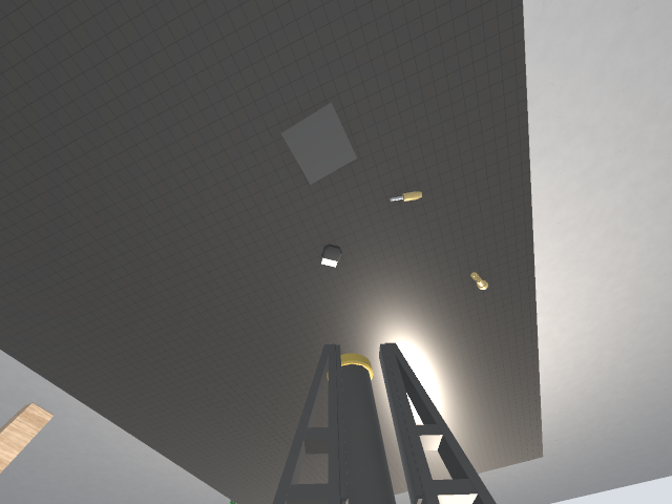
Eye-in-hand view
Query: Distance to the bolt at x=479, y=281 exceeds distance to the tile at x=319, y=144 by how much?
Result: approx. 9.7 centimetres
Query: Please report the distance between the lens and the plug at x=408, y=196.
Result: approx. 33.0 centimetres
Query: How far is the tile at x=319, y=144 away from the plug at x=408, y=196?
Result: approx. 13.5 centimetres
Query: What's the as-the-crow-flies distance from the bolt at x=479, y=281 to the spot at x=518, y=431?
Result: approx. 53.9 centimetres
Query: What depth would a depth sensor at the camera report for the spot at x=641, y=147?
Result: approx. 107.8 centimetres
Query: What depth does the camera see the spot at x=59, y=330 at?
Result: approx. 40.9 centimetres
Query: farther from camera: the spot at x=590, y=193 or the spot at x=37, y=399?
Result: the spot at x=37, y=399
